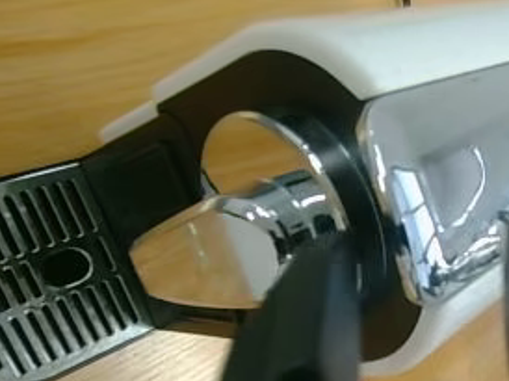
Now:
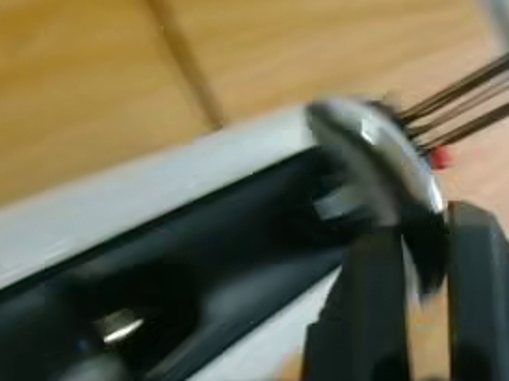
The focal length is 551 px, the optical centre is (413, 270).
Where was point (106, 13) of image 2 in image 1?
out of view
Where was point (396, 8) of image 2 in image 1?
out of view
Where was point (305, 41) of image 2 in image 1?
out of view
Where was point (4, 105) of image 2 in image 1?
out of view
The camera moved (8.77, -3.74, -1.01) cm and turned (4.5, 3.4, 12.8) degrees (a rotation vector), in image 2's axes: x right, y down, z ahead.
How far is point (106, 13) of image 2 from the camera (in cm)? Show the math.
Same point in image 1: out of view, so can't triangulate
Depth by eye: about 40.5 cm
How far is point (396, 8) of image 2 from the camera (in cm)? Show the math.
Same point in image 1: out of view, so can't triangulate
Depth by eye: about 69.6 cm
